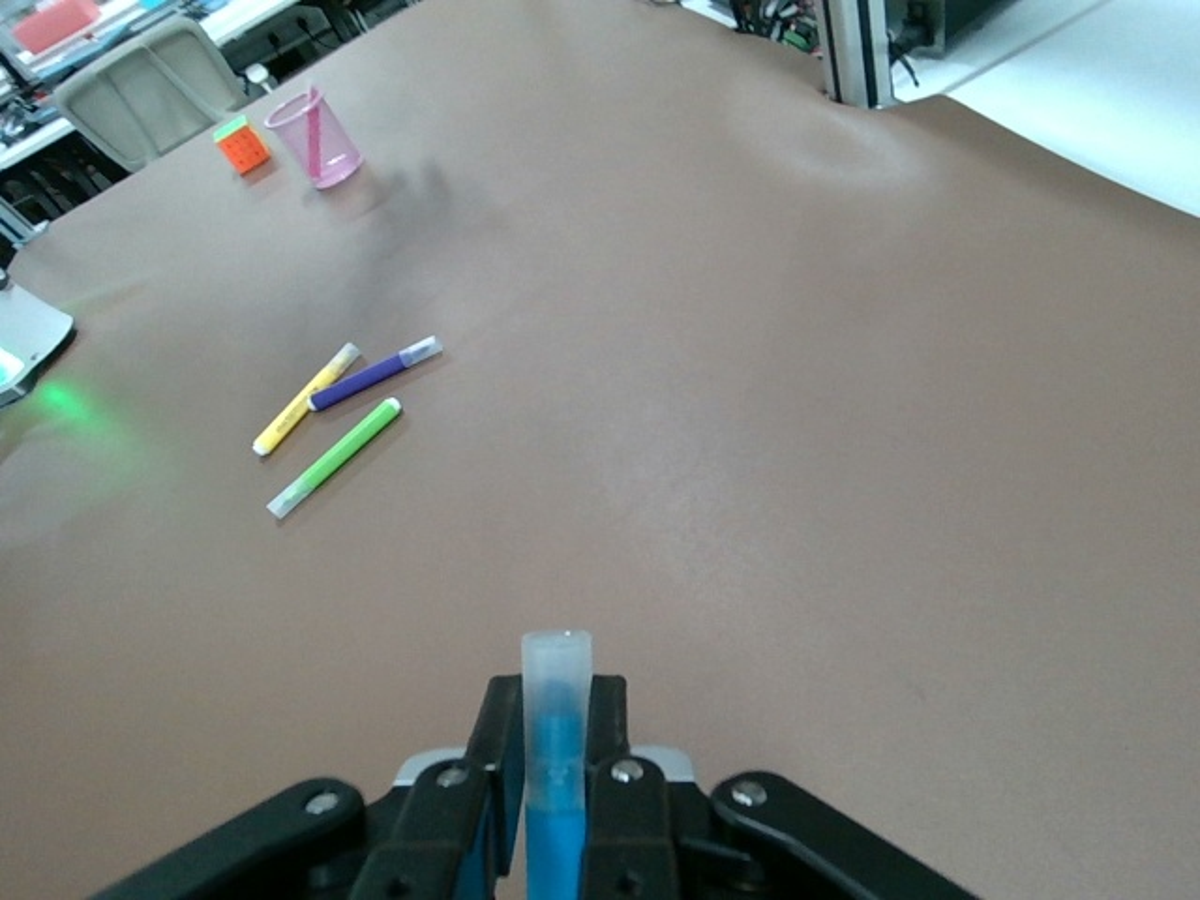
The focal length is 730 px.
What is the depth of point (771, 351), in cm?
49.0
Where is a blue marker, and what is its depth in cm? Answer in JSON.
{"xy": [554, 752], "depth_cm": 14.2}
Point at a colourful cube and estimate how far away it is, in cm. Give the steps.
Location: (239, 143)
Endpoints: (225, 123), (258, 168)
Apparent size = √((258 - 225)² + (168 - 123)²) = 56 px
Actual size ≈ 9.5 cm
Depth = focal length × actual size / apparent size = 730 × 9.5 / 56 = 123.8 cm
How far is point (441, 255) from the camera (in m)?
0.749
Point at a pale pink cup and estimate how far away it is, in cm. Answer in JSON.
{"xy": [317, 135], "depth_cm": 96.0}
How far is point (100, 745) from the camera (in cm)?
49.1
